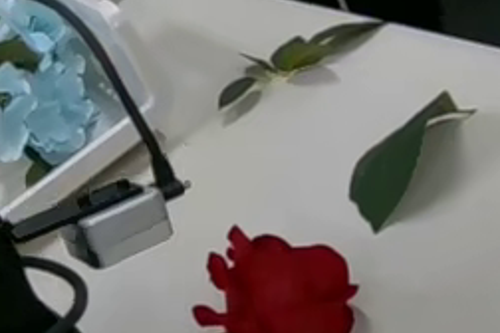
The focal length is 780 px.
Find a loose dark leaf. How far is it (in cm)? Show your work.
Position in the image: (401, 159)
Edge pixels: (359, 210), (447, 93)
Size in pixels = √((447 - 359)² + (210 - 93)²) = 146 px
True size ≈ 9.3 cm
Depth = focal length × true size / size in pixels = 780 × 9.3 / 146 = 49.7 cm
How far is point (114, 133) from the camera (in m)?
0.664
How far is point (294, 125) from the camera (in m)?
0.616
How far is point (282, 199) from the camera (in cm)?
55.1
